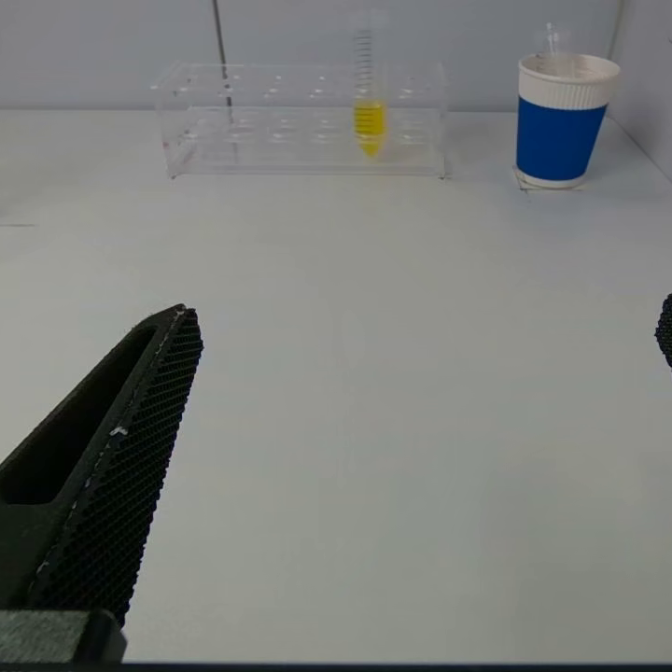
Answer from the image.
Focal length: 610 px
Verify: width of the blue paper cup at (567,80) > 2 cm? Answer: yes
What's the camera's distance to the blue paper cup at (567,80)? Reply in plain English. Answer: From where the picture was taken, the blue paper cup at (567,80) is about 44.1 cm away.
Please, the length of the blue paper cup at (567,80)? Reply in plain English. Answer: Measured along its longest side, the blue paper cup at (567,80) is about 10.9 cm.
